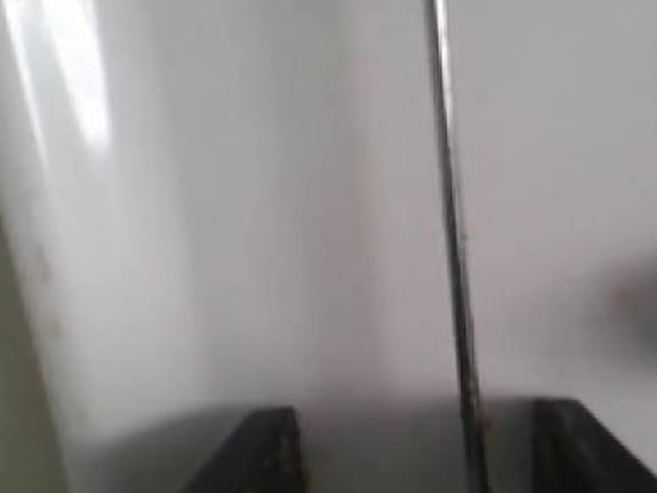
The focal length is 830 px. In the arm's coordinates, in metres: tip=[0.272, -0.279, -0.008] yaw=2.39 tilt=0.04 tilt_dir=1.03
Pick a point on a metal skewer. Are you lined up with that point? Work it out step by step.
Metal skewer: at (471, 417)
Going straight down, the gripper lands at: (414, 457)
Offset right in the picture ~ 0.008 m
Offset up in the picture ~ 0.006 m
Picture right, in the arm's axes = (cos(yaw), sin(yaw)) = (cos(2.39), sin(2.39)) = (-0.731, 0.683)
Picture up, in the arm's axes = (-sin(yaw), cos(yaw)) = (-0.683, -0.731)
Move = offset right * picture right + offset up * picture up = 0.008 * (-0.731, 0.683) + 0.006 * (-0.683, -0.731) = (-0.010, 0.001) m
New position = tip + move = (0.272, -0.279) + (-0.010, 0.001) = (0.262, -0.278) m
Distance to move = sqrt((-0.010)**2 + 0.001**2) = 0.010 m
Lined up (within 0.02 m)? 0.010 < 0.02, so yes
